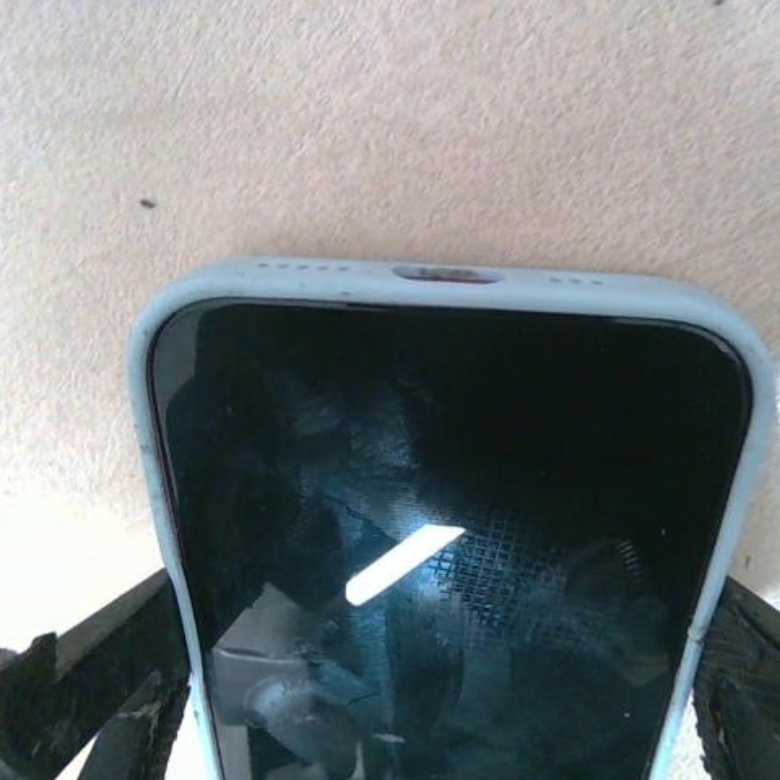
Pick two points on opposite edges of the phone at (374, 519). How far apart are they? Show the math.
Physical span ≈ 7.5 cm
Edge pixels: (155, 519), (741, 519)
Span in pixels = 741 − 155 = 586 px
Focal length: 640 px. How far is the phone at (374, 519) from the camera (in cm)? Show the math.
Depth = focal length × physical span ÷ span in pixels = 640 × 7.5 ÷ 586 = 8.2 cm
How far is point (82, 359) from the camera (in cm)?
9.6
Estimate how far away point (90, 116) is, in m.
0.079
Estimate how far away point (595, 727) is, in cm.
9.4
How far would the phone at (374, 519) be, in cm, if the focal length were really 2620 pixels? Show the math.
Depth = focal length × physical span ÷ span in pixels = 2620 × 7.5 ÷ 586 = 33.5 cm
